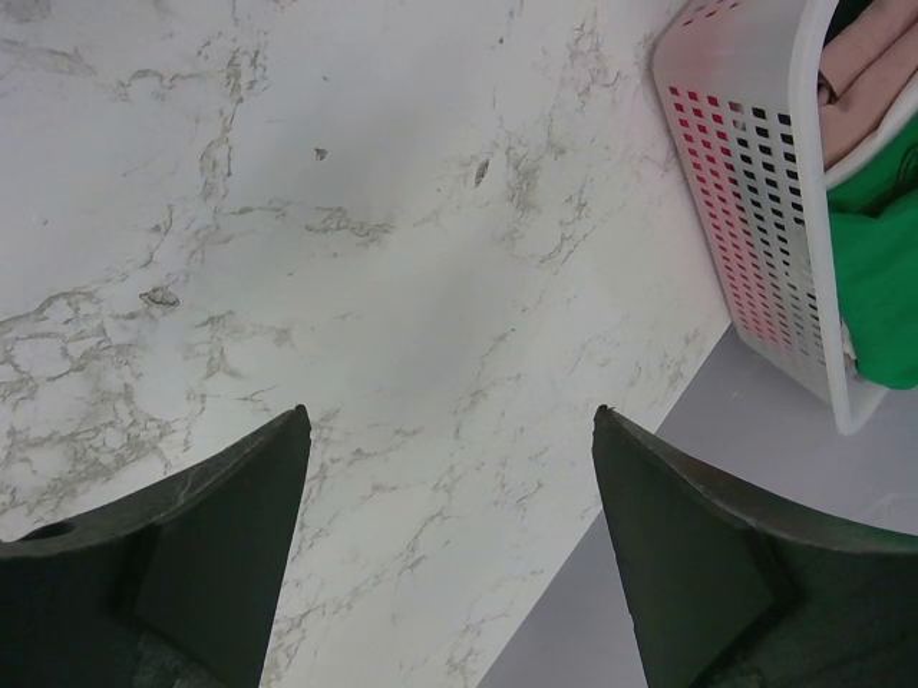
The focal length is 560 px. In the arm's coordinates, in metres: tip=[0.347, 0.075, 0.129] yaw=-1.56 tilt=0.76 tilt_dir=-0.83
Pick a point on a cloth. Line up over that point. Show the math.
Cloth: pixel (875, 207)
Going straight down, the gripper lands at: (292, 310)
Offset right in the image ≈ 0.249 m
Offset up in the image ≈ 0.035 m
Image right, in the arm's axes = (cos(yaw), sin(yaw)) = (cos(-1.56), sin(-1.56)) = (0.011, -1.000)
Image up, in the arm's axes = (-sin(yaw), cos(yaw)) = (1.000, 0.011)
Move = offset right · image right + offset up · image up = 0.249 · (0.011, -1.000) + 0.035 · (1.000, 0.011) = (0.038, -0.249) m
Goal = tip + move = (0.347, 0.075) + (0.038, -0.249) = (0.385, -0.174) m
Distance to move = √(0.038² + (-0.249)²) = 0.252 m
Lined up to begin with (within 0.02 m)? 0.252 ≥ 0.02, so no
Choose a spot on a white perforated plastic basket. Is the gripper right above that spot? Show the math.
White perforated plastic basket: pixel (737, 60)
Going straight down, the gripper lands at: (292, 310)
Offset right in the image ≈ 0.182 m
Offset up in the image ≈ 0.099 m
Image right, in the arm's axes = (cos(yaw), sin(yaw)) = (cos(-1.56), sin(-1.56)) = (0.011, -1.000)
Image up, in the arm's axes = (-sin(yaw), cos(yaw)) = (1.000, 0.011)
Move = offset right · image right + offset up · image up = 0.182 · (0.011, -1.000) + 0.099 · (1.000, 0.011) = (0.101, -0.181) m
Goal = tip + move = (0.347, 0.075) + (0.101, -0.181) = (0.448, -0.106) m
Distance to move = √(0.101² + (-0.181)²) = 0.207 m
Lined up (within 0.02 m)? 0.207 ≥ 0.02, so no
